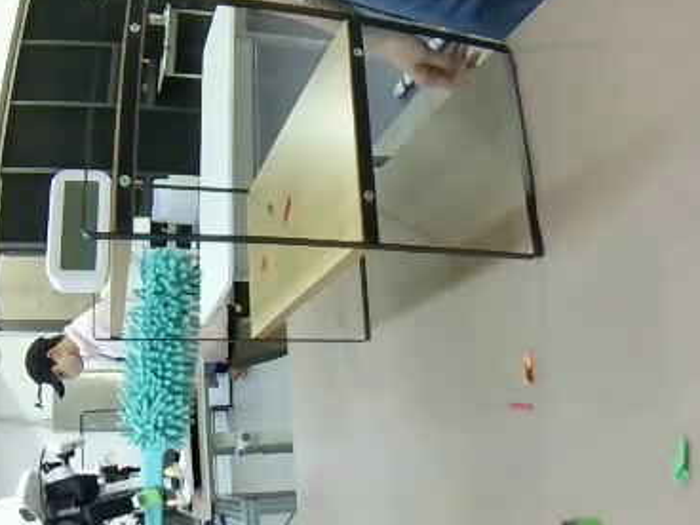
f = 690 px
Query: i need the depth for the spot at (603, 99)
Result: 487 millimeters
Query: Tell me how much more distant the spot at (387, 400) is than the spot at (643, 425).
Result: 412 millimeters
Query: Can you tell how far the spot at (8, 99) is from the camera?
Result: 5501 millimeters
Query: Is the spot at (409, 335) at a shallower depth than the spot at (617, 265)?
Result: no
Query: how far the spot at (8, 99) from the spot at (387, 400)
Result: 5829 millimeters
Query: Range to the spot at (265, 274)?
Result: 795 millimeters
